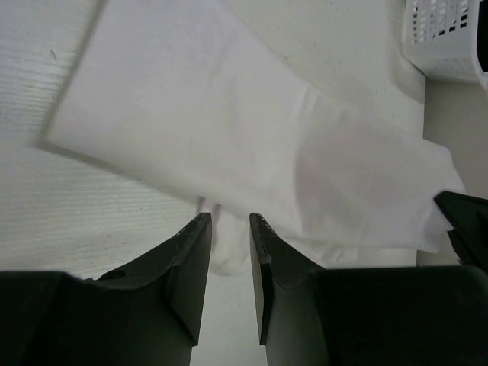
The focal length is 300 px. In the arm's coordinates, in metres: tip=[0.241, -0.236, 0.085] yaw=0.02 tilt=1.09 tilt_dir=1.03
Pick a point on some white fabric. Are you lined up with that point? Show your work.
White fabric: pixel (178, 98)
Spot straight below the gripper: (154, 209)
Gap right in the image: about 0.018 m
Gap up in the image: about 0.077 m
Image right, in the arm's axes = (cos(yaw), sin(yaw)) = (cos(0.02), sin(0.02)) = (1.000, 0.020)
Image up, in the arm's axes = (-sin(yaw), cos(yaw)) = (-0.020, 1.000)
Move = gap right * image right + gap up * image up = 0.018 * (1.000, 0.020) + 0.077 * (-0.020, 1.000) = (0.016, 0.077) m
Goal = tip + move = (0.241, -0.236) + (0.016, 0.077) = (0.257, -0.159) m
Length of the move = sqrt(0.016^2 + 0.077^2) = 0.079 m
Lined up (within 0.02 m)? 0.079 >= 0.02, so no
